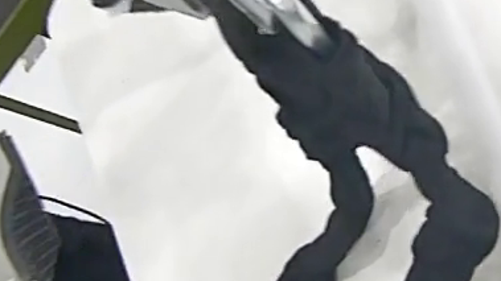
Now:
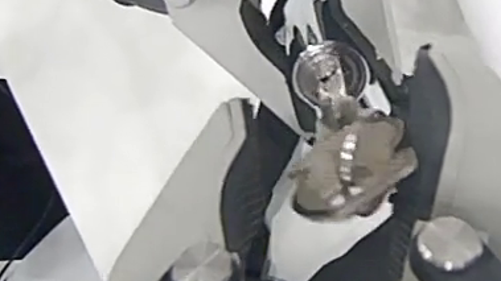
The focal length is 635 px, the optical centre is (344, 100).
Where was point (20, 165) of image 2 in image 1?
out of view
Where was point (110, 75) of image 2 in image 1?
[183, 187]
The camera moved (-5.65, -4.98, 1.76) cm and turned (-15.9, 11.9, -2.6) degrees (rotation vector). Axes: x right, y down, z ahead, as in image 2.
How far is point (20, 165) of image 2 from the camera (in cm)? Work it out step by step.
In image 1: out of view, so can't triangulate
Estimated depth ~ 75.1 cm
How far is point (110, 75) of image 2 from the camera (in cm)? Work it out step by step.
In image 1: (183, 187)
Lens distortion: small
Without the rotation = (183, 187) rotated by (15.9, -11.9, 2.6) degrees = (31, -2)
Disparity in x = 31 - 110 = -79 px
Pixels from centre = 31 - 344 = -313 px
Depth = (focal length * move right - pixels from centre * move ahead) / disparity = (635 * (-5.65) - (-313) * 1.76) / (-79) = (-3587.75 - (-550.88)) / (-79) = -3036.87 / (-79) = 38.4 cm
